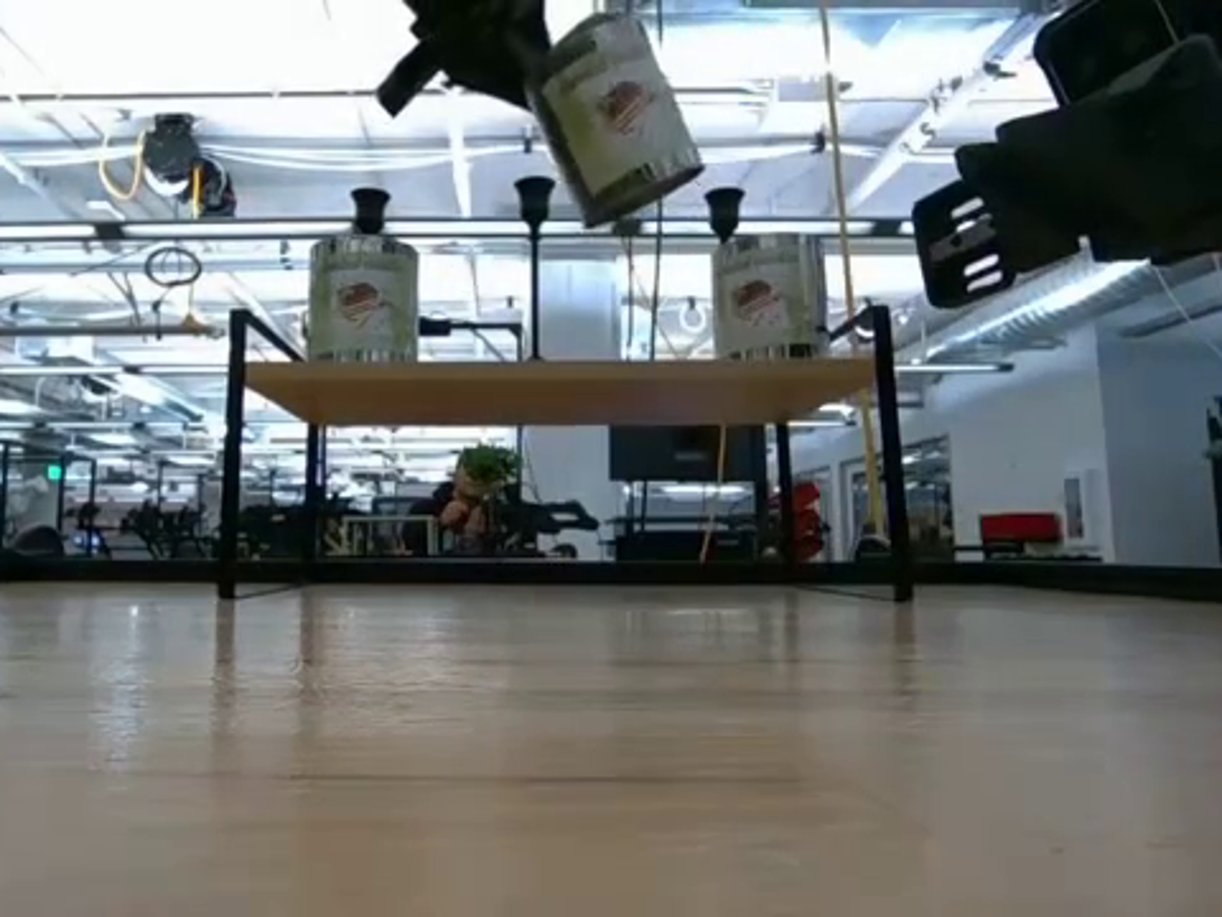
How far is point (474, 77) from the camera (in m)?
0.497
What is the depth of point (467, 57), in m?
0.488
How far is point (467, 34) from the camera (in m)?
0.496
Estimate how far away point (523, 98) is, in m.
0.505
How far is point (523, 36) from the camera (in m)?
0.485
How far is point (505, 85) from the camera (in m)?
0.497
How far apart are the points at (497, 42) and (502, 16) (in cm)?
1.3
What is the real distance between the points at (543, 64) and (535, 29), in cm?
2.1
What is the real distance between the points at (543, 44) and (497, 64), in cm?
2.9
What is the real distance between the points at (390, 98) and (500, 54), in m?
0.092
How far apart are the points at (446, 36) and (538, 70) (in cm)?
5.8
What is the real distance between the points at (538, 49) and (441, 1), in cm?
6.3
